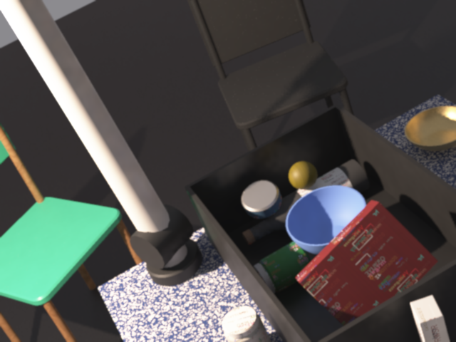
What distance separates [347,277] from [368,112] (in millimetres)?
2190

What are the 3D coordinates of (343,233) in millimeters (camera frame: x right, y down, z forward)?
(212, 114, 1476)

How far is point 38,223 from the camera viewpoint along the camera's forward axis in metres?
2.845

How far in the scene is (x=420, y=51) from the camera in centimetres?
381.3

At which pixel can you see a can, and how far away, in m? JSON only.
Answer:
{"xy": [261, 199], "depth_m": 1.760}

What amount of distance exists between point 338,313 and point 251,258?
0.365 m

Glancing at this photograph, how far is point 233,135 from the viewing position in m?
3.770

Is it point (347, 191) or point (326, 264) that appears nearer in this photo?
point (326, 264)

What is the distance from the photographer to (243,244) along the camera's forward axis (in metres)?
1.828

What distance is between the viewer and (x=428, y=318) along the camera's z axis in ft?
4.131

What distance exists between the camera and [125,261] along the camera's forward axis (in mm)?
3280

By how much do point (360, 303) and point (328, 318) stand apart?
0.129 meters

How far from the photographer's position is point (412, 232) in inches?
65.99

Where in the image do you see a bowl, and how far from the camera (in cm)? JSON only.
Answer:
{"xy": [433, 129], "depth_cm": 192.7}

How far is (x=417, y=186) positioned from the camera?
1.625m

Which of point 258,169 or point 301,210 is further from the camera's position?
point 258,169

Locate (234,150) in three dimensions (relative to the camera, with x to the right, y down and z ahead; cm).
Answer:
(3.1, -9.2, 366.4)

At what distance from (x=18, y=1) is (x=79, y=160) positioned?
8.598 ft

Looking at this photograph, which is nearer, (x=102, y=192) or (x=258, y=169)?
(x=258, y=169)
